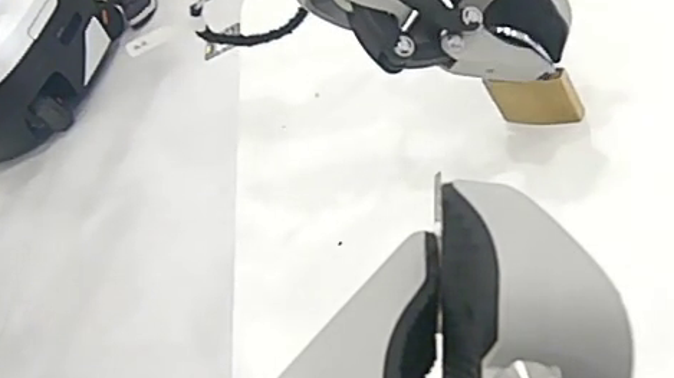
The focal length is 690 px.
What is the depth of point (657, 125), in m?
0.320
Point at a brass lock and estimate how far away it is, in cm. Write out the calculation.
Pixel: (541, 101)
Edges: (496, 107), (577, 96)
Apparent span = √((577 − 496)² + (107 − 96)²) = 82 px
Actual span ≈ 4.1 cm
Depth = focal length × actual span ÷ apparent span = 690 × 4.1 ÷ 82 = 34.5 cm
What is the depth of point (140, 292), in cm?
141.5
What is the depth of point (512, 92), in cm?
34.4
